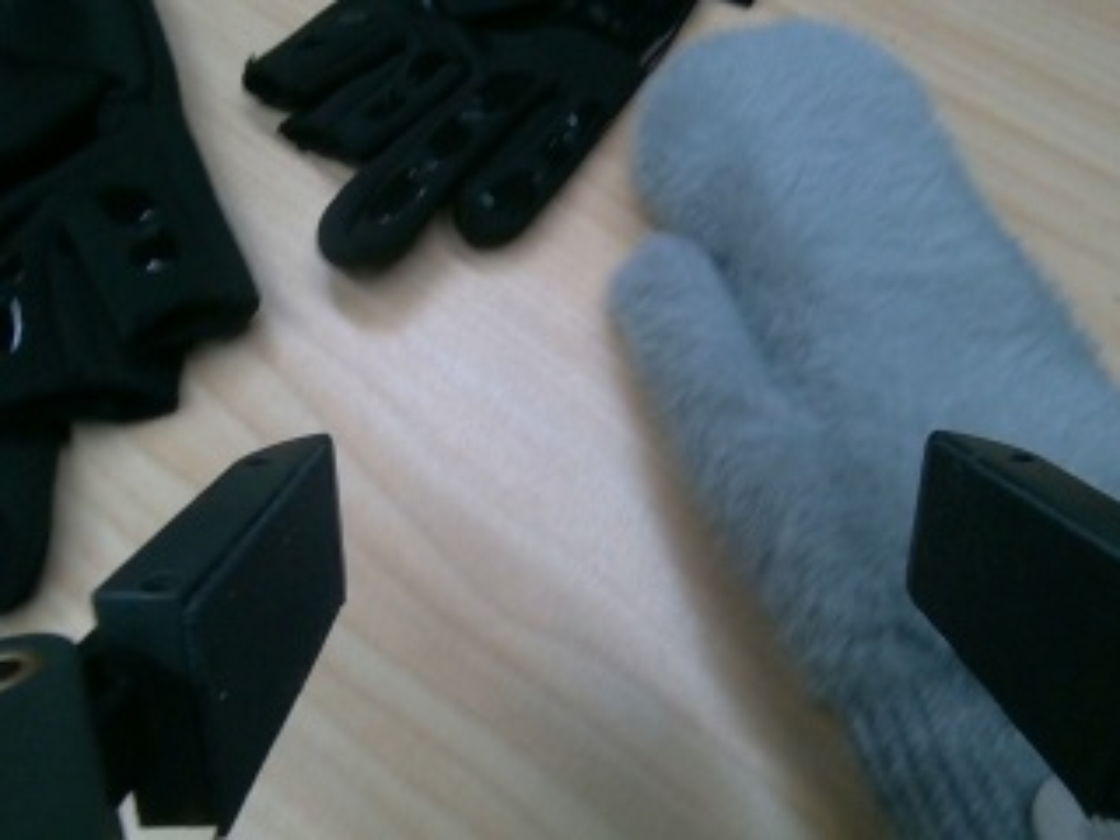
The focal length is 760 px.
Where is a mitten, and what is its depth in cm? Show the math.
Location: (873, 400)
Endpoints: (717, 527), (1067, 315)
Apparent span = √((1067 − 717)² + (527 − 315)²) = 409 px
True span ≈ 8.4 cm
Depth = focal length × true span ÷ apparent span = 760 × 8.4 ÷ 409 = 15.6 cm
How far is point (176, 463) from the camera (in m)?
0.164
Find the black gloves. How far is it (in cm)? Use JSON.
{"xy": [463, 106], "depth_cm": 19.7}
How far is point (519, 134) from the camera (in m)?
0.199
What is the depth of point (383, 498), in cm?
16.3
